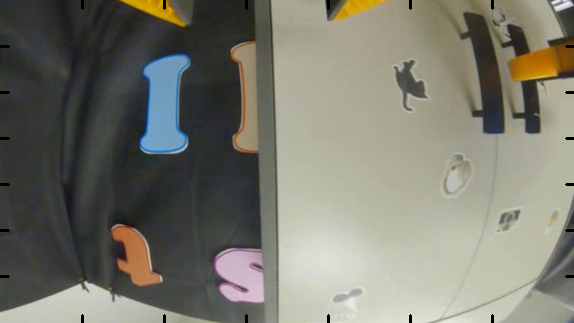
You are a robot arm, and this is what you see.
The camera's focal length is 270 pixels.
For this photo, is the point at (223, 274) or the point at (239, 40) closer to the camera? point at (239, 40)
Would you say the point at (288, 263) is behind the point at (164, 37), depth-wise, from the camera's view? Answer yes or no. No.
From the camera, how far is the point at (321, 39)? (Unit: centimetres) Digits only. 22.9
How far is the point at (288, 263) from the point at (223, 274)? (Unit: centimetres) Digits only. 50.7
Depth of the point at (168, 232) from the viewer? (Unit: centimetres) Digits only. 67.2
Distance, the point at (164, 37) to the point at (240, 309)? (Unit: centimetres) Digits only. 99.0
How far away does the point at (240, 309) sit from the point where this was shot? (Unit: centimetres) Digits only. 72.5
